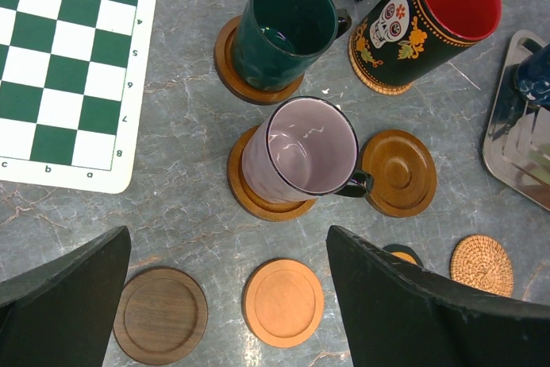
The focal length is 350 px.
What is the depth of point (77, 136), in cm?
33.5
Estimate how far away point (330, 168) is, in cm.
33.5
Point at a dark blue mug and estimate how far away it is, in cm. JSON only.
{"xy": [539, 75], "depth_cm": 47.1}
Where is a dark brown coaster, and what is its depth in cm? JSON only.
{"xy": [258, 97], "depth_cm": 38.3}
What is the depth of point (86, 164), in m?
0.334
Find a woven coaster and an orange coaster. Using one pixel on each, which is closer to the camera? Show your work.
Woven coaster: pixel (480, 269), depth ≈ 43.5 cm
Orange coaster: pixel (284, 301), depth ≈ 36.0 cm
Depths: 36.0 < 43.5
Answer: orange coaster
